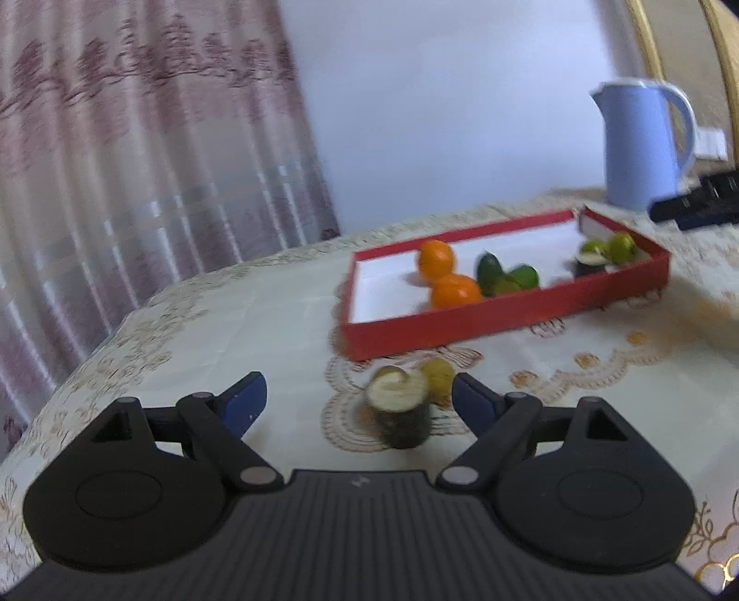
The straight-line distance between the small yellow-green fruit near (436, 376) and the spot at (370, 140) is 114.0 cm.
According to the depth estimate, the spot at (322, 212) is 135.0 cm from the camera.
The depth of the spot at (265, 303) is 42.9 cm.
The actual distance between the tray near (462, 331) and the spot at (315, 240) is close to 113.8 cm.
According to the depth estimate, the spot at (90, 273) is 55.3 cm from the camera.
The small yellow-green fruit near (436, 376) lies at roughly 19.7 cm from the camera.
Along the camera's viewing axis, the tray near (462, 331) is 25.3 cm out.
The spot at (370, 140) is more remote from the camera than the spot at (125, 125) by 56.4 cm.
